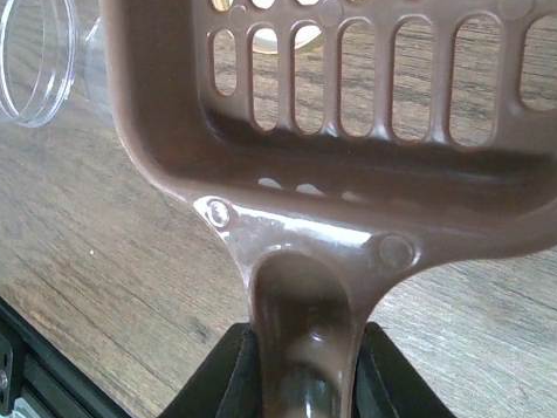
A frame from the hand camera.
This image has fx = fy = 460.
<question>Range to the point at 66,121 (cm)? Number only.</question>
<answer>32.7</answer>
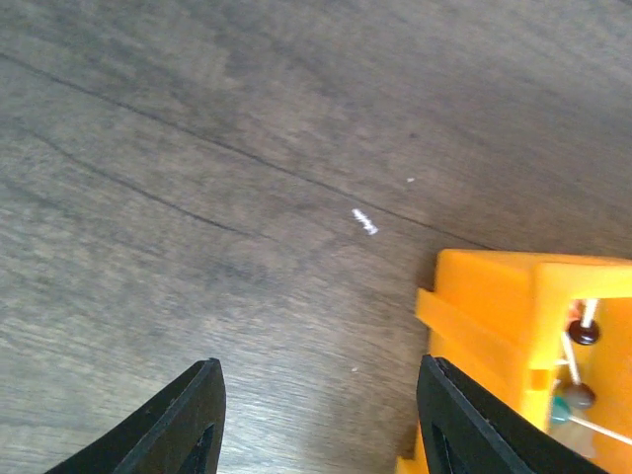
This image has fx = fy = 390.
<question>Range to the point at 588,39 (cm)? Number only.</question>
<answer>18.8</answer>
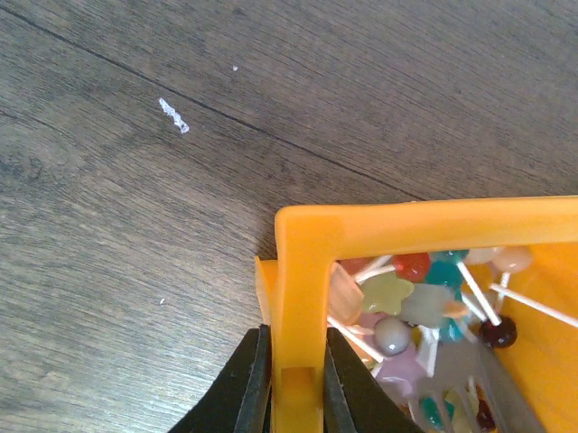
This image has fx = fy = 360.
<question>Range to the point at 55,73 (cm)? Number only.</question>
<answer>12.3</answer>
